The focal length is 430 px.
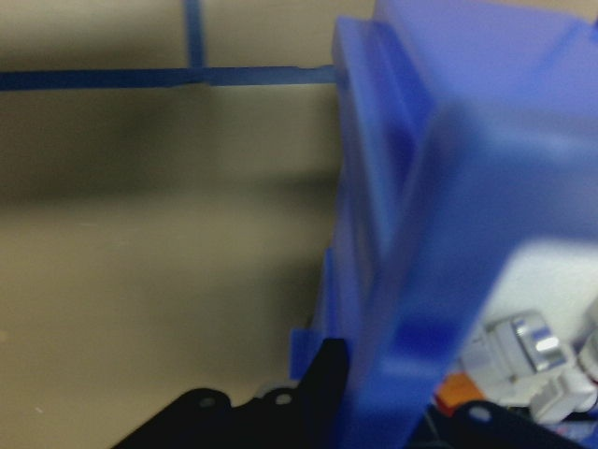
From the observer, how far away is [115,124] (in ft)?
0.748

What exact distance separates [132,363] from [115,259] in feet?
0.248

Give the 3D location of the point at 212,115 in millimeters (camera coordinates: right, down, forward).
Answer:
(-48, -58, 231)

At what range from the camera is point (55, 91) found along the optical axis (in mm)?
219

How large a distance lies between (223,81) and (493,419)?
0.193 meters

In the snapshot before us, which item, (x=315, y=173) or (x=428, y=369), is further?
(x=315, y=173)

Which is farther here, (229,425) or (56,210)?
(56,210)

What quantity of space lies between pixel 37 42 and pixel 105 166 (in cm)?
6.7

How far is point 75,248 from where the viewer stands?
9.87 inches

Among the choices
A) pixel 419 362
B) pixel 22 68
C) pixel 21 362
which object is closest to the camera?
pixel 419 362

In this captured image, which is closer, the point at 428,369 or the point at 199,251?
the point at 428,369

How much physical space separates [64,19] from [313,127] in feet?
0.437

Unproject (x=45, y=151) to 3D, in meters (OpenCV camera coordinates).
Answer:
(-0.137, -0.039, 0.229)

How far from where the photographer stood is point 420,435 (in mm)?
101

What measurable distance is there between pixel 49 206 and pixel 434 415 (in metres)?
0.227

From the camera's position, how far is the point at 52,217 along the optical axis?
0.243 metres

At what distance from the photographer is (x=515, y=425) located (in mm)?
100

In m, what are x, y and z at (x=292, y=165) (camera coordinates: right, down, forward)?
(-0.006, -0.034, 0.245)

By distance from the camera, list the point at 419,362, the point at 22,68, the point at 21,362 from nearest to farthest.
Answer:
the point at 419,362 < the point at 22,68 < the point at 21,362

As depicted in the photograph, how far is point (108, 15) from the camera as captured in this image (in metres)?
0.210

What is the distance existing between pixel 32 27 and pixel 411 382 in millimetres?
232

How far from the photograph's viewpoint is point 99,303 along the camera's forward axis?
0.869 feet

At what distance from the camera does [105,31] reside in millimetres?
212
